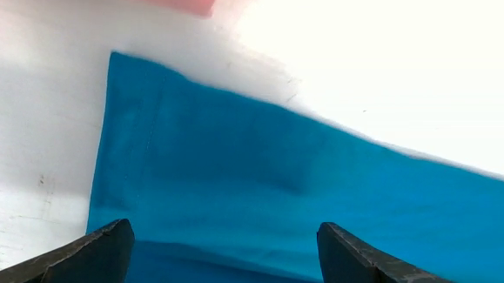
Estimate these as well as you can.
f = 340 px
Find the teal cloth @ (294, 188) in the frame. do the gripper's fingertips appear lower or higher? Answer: lower
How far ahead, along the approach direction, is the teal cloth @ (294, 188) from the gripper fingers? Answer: about 0.024 metres
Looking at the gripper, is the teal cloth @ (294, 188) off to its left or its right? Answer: right
